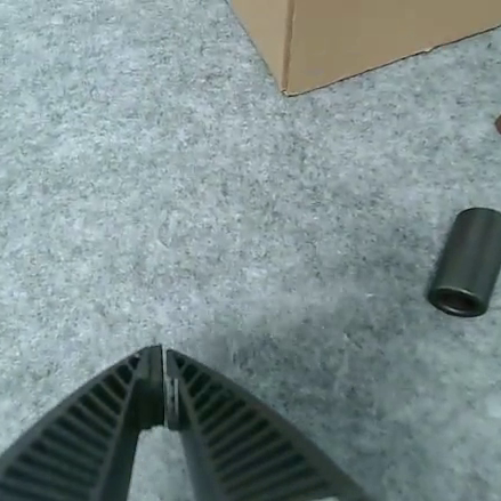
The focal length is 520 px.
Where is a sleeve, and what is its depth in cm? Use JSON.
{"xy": [470, 260], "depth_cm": 15.2}
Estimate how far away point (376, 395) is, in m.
0.154
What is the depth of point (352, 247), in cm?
16.9
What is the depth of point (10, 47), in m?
0.220
